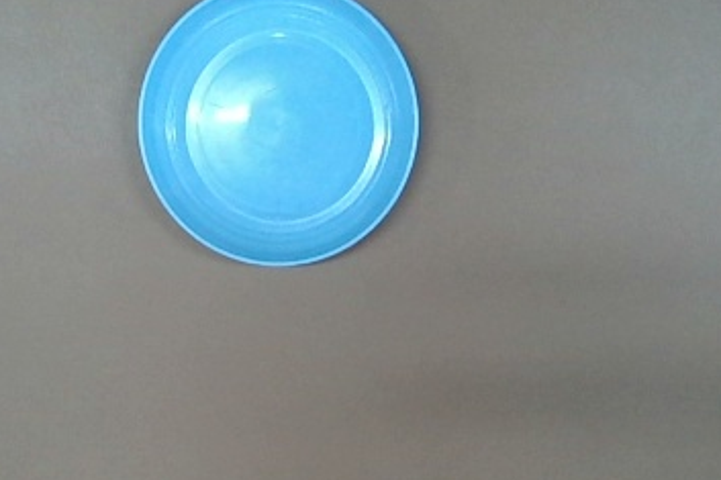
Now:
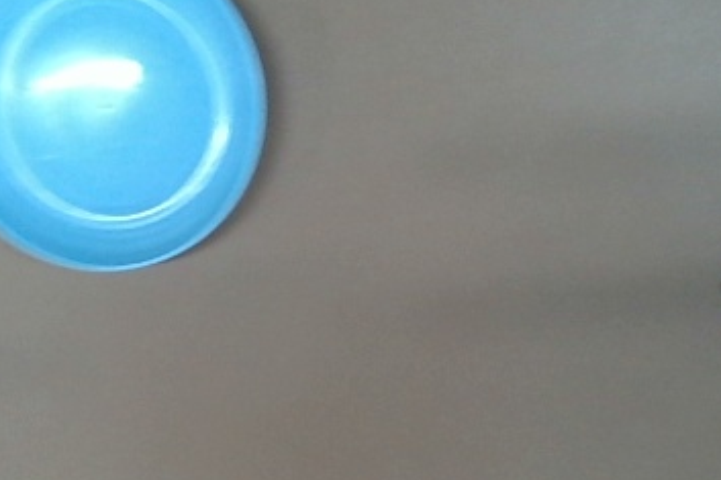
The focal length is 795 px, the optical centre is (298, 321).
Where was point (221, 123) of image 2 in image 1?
[376, 151]
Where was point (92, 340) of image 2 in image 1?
[235, 326]
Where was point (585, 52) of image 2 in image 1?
[681, 123]
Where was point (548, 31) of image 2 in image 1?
[653, 103]
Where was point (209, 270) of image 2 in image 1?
[345, 275]
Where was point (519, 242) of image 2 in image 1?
[612, 276]
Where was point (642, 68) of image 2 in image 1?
out of view
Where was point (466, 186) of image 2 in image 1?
[572, 225]
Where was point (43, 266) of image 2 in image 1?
[202, 257]
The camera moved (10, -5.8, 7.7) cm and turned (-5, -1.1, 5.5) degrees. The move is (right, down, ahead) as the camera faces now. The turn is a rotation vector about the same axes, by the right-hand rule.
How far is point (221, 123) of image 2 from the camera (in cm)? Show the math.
Match in image 1: (376, 151)
Lens distortion: small
With the camera's turn undone = (376, 151) rotated by (5, 1.1, -5.5) degrees = (373, 69)
Parallax in x = 373 − 221 = 152 px
Pixels from centre = 373 − 298 = 75 px
Depth = (focal length × move right − pixels from centre × move ahead) ÷ parallax = (795 × 10 − 75 × 7.7) ÷ 152 = (7950 − 577.5) ÷ 152 = 7372.5 ÷ 152 = 48.5 cm
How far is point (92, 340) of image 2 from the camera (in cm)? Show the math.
Match in image 1: (235, 326)
Lens distortion: small
With the camera's turn undone = (235, 326) rotated by (5, 1.1, -5.5) degrees = (248, 262)
Parallax in x = 248 − 92 = 156 px
Pixels from centre = 248 − 298 = -50 px
Depth = (focal length × move right − pixels from centre × move ahead) ÷ parallax = (795 × 10 − (-50) × 7.7) ÷ 156 = (7950 − (-385)) ÷ 156 = 8335 ÷ 156 = 53.4 cm
